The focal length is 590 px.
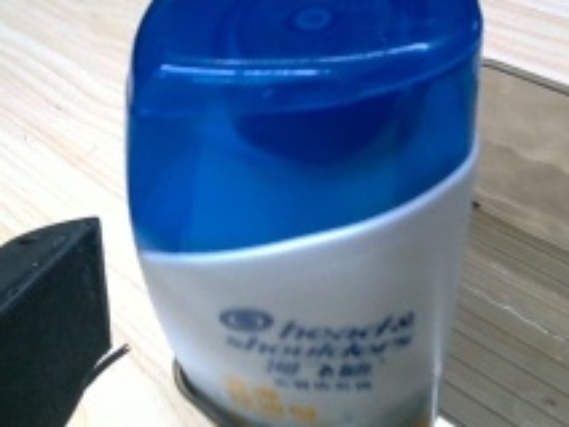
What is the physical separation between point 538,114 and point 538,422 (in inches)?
4.32

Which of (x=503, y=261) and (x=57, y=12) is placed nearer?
(x=503, y=261)

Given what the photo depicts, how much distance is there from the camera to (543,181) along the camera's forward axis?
0.228 metres

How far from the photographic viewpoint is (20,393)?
0.233 feet

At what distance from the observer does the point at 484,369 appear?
0.697 ft

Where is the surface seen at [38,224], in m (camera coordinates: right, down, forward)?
(-0.115, 0.005, 0.287)

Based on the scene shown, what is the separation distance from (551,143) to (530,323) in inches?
2.75

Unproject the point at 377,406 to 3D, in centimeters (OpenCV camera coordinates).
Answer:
(1.9, 3.9, 11.9)

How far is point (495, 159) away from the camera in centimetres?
23.7

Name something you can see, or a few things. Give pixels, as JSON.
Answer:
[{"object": "white shampoo bottle", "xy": [315, 286]}, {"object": "blue cap", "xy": [301, 73]}]

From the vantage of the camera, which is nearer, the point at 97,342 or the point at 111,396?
the point at 97,342

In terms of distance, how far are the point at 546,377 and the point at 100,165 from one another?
9.08 inches

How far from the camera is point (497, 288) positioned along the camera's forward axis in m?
0.232

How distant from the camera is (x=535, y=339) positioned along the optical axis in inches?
8.51

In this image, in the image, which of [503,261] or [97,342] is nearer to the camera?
[97,342]

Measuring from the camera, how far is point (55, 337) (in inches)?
3.04

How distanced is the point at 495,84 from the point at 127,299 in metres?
0.173

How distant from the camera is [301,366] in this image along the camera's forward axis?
0.355 feet
